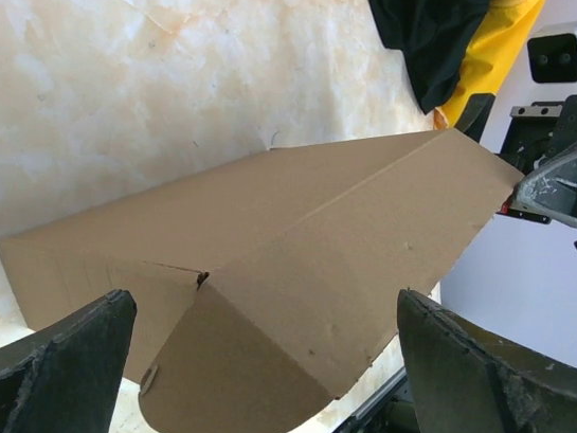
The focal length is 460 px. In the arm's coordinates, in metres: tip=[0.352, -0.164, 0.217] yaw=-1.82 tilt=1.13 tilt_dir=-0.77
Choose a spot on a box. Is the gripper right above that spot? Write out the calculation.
Box: at (264, 254)
Where the gripper would land: (263, 300)
Offset right in the picture ~ 0.011 m
Offset up in the picture ~ 0.015 m
Picture right, in the arm's axes = (cos(yaw), sin(yaw)) = (cos(-1.82), sin(-1.82)) = (-0.247, -0.969)
Picture up, in the arm's axes = (-sin(yaw), cos(yaw)) = (0.969, -0.247)
Move = offset right * picture right + offset up * picture up = 0.011 * (-0.247, -0.969) + 0.015 * (0.969, -0.247) = (0.012, -0.014) m
Target = tip + move = (0.352, -0.164) + (0.012, -0.014) = (0.364, -0.178) m
Length of the move = sqrt(0.012**2 + (-0.014)**2) = 0.018 m
Lined up (within 0.02 m)? 0.018 < 0.02, so yes
